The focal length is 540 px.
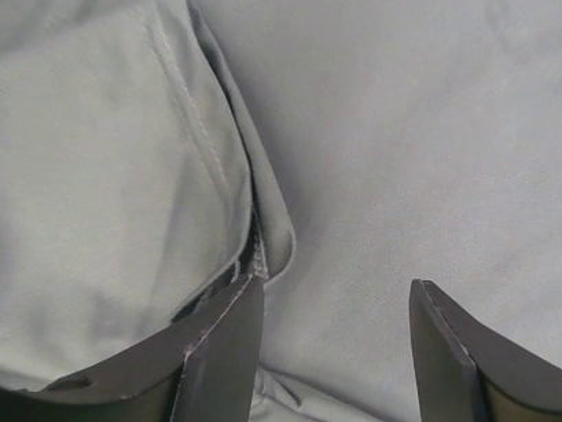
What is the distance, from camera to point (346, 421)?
0.219 meters

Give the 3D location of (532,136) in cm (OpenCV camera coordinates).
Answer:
(10.4, -3.1, 21.3)

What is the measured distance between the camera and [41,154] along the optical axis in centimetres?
19.9

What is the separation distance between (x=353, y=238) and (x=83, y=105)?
110 mm

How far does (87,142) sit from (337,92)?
0.304 feet

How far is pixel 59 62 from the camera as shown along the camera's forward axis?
19.7 cm

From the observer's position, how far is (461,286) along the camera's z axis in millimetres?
217

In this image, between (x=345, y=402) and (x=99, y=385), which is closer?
(x=99, y=385)

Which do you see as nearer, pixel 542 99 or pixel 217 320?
pixel 217 320

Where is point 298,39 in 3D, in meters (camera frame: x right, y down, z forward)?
(0.007, -0.064, 0.204)

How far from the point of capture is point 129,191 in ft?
0.667

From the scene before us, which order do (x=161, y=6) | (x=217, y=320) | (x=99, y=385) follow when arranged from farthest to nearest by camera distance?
(x=161, y=6) > (x=217, y=320) > (x=99, y=385)

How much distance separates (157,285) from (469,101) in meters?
0.141

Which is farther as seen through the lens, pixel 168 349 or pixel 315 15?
pixel 315 15

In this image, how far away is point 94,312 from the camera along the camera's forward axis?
8.14 inches

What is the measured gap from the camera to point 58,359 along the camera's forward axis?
20.8cm

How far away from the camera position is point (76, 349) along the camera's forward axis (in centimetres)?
20.8

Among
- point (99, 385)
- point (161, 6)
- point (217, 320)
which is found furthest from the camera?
point (161, 6)

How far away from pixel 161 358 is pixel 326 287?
128 millimetres

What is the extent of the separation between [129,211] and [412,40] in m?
0.125

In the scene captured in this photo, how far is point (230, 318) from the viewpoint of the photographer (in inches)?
4.46

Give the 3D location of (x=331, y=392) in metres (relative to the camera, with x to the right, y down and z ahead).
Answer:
(0.021, 0.074, 0.218)

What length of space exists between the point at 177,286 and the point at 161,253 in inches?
0.55
